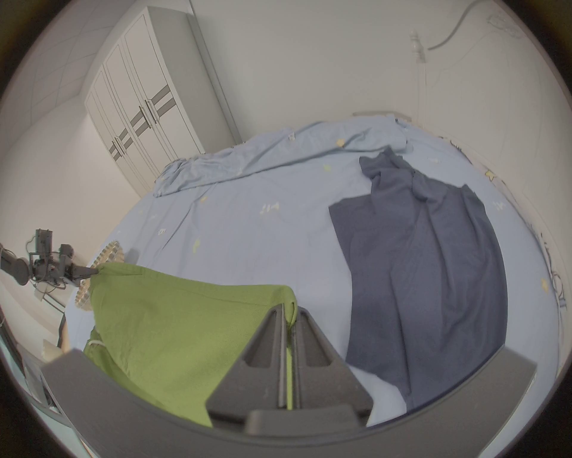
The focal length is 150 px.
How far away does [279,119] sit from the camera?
127.3 centimetres

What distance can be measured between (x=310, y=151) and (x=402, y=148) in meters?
0.319

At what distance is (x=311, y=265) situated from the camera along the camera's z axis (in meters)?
0.237

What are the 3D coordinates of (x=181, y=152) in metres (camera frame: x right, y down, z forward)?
(-0.921, -0.674, 1.126)

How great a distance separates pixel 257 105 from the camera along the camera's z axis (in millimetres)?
1197

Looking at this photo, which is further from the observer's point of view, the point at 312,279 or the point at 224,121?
the point at 224,121

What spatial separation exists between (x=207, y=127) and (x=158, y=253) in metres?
1.226

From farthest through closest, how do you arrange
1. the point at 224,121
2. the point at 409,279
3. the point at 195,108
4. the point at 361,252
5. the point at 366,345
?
the point at 224,121 > the point at 195,108 > the point at 361,252 > the point at 409,279 > the point at 366,345

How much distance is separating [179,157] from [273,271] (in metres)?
1.503

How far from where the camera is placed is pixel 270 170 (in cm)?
52.8

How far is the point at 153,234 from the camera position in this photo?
1.465ft

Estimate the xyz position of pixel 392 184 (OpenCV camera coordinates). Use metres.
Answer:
(0.228, -0.094, 0.283)

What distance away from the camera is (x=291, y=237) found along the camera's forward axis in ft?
0.942

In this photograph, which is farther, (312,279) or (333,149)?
(333,149)

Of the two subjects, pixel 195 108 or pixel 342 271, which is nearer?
pixel 342 271

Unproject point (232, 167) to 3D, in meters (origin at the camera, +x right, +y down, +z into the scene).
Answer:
(-0.218, -0.250, 0.587)

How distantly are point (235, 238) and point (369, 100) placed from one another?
152.6cm

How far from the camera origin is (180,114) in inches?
34.03

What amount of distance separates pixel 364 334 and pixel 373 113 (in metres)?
1.472

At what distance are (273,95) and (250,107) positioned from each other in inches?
10.07

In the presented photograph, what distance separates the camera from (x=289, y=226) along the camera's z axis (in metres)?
0.310

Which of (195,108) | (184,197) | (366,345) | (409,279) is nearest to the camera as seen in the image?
(366,345)

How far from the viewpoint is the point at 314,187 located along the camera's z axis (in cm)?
38.5
